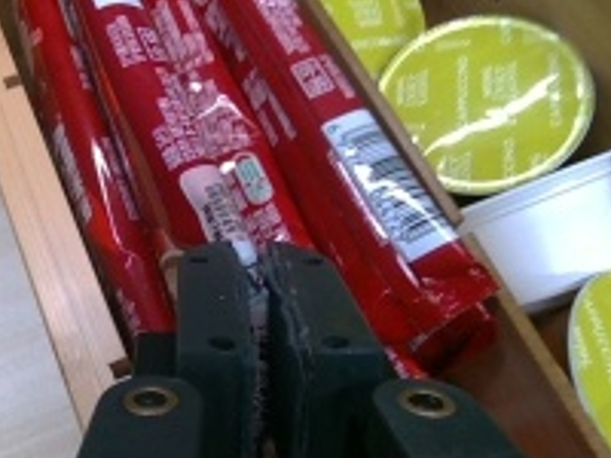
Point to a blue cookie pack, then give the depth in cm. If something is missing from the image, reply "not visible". not visible
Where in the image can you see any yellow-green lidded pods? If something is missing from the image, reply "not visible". (490, 99)
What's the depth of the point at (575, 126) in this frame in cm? 18
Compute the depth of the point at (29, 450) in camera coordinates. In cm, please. 17
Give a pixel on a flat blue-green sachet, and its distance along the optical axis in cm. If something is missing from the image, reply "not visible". not visible
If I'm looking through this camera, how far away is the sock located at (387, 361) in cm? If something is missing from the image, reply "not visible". not visible
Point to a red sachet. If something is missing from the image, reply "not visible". (218, 187)
